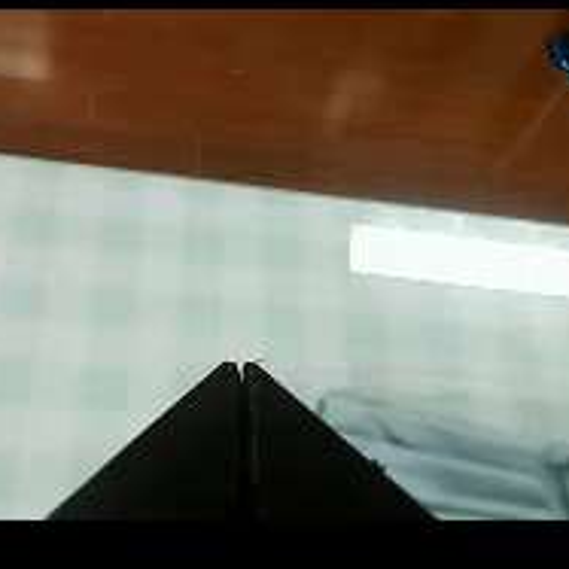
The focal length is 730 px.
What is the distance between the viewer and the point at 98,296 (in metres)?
0.634

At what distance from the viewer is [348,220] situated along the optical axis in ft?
2.447

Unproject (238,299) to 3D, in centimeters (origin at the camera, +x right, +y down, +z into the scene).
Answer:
(-4.2, 1.4, 66.6)

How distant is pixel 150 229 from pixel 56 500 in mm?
261

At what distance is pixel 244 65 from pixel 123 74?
5.53 inches

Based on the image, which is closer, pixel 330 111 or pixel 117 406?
pixel 117 406

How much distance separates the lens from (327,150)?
0.790 meters

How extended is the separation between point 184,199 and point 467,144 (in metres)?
0.345

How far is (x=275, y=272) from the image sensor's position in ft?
2.267

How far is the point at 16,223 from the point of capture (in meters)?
0.651

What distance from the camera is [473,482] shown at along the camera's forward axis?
2.072 feet

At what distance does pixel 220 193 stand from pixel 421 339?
0.241m

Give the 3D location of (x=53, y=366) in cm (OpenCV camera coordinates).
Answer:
(-18.9, 6.7, 59.0)

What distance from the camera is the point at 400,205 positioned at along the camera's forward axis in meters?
0.773

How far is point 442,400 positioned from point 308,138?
0.313m

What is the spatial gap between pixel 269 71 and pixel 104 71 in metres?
0.185

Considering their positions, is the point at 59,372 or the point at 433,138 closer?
the point at 59,372

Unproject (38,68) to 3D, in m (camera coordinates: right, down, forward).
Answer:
(-0.258, -0.227, 0.753)

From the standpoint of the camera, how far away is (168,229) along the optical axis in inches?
27.08

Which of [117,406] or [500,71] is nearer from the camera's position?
[117,406]

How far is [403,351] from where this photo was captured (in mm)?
683
